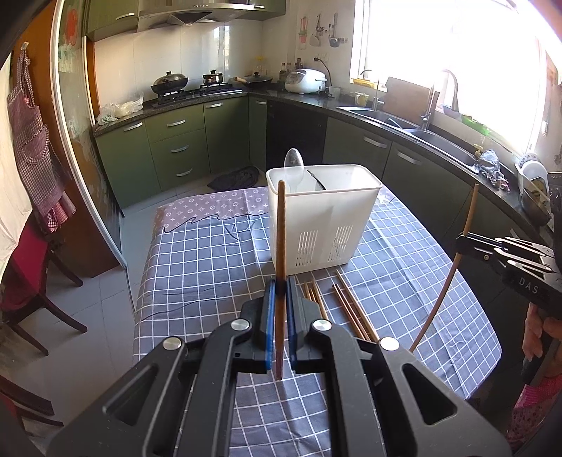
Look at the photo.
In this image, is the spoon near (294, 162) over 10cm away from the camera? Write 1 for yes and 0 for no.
1

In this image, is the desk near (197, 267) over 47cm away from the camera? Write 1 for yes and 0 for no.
0

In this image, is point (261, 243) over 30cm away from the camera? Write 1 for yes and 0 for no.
1

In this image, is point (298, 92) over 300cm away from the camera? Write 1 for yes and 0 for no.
0

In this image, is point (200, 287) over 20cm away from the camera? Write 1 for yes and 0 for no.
1

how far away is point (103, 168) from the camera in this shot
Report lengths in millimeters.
About 1184mm.

